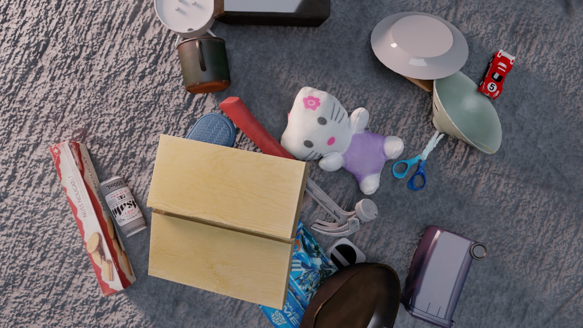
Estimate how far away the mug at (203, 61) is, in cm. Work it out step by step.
Edge pixels: (200, 36), (209, 92)
Actual size ~ 9.9 cm
Size in the image = sqrt((209 - 200)**2 + (92 - 36)**2) = 57 px
Focal length ~ 420 px
Distance from the camera = focal length * actual size / size in the image = 420 * 9.9 / 57 = 72.9 cm
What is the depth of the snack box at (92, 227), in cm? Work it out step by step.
Edge pixels: (65, 141), (121, 290)
Actual size ~ 28.2 cm
Size in the image = sqrt((121 - 65)**2 + (290 - 141)**2) = 159 px
Distance from the camera = focal length * actual size / size in the image = 420 * 28.2 / 159 = 74.5 cm
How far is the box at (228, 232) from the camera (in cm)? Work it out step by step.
Edge pixels: (147, 205), (295, 234)
Actual size ~ 25.1 cm
Size in the image = sqrt((295 - 147)**2 + (234 - 205)**2) = 151 px
Distance from the camera = focal length * actual size / size in the image = 420 * 25.1 / 151 = 69.8 cm
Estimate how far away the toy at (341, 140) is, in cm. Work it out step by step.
Edge pixels: (295, 98), (401, 154)
Actual size ~ 21.3 cm
Size in the image = sqrt((401 - 295)**2 + (154 - 98)**2) = 120 px
Distance from the camera = focal length * actual size / size in the image = 420 * 21.3 / 120 = 74.5 cm
